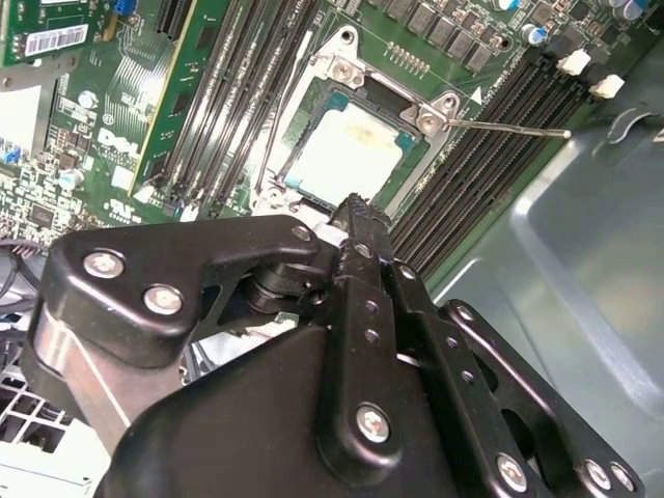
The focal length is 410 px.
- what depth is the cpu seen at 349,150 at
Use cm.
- 19.7 centimeters.
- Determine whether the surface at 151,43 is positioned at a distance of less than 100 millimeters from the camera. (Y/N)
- N.
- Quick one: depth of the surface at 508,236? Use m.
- 0.216 meters.
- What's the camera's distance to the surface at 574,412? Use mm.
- 97 millimeters.
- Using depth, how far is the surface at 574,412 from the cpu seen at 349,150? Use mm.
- 141 millimeters.
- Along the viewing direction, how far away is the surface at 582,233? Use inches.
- 7.0 inches.
